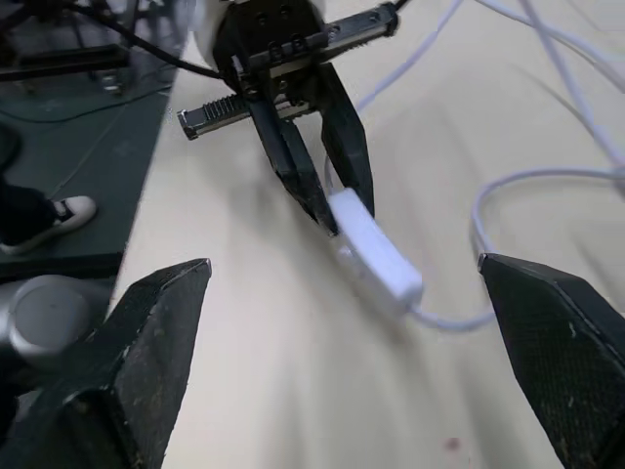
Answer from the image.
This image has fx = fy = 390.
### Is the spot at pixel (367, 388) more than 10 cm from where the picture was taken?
yep

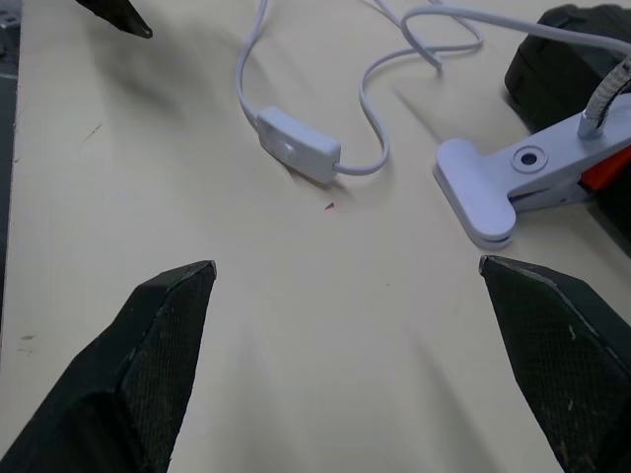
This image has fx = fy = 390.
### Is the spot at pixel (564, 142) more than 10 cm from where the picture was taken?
yep

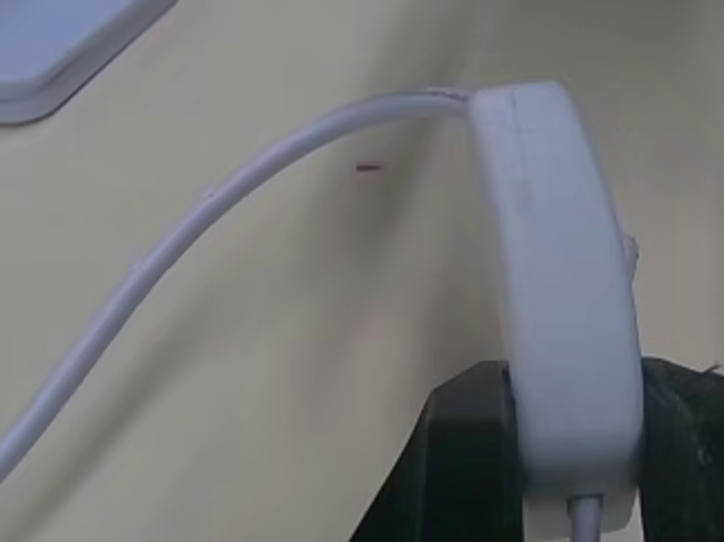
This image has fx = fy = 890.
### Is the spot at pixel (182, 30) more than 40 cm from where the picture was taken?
nope

